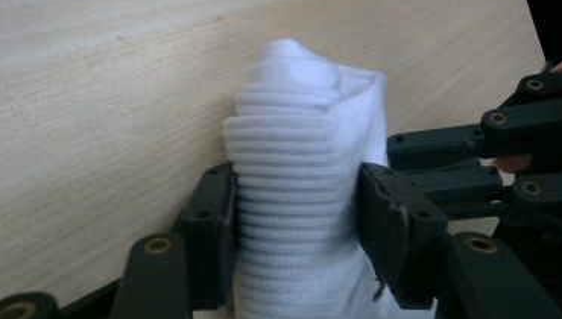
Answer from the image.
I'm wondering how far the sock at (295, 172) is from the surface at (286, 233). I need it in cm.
1.6 centimeters.
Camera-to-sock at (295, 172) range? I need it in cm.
8.4 centimeters.
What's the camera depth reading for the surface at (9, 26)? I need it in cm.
8.5 centimeters.
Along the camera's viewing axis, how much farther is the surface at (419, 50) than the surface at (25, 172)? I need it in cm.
12.5 centimeters.
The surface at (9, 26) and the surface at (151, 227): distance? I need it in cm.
6.5 centimeters.
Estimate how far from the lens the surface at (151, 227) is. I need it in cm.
9.8 centimeters.
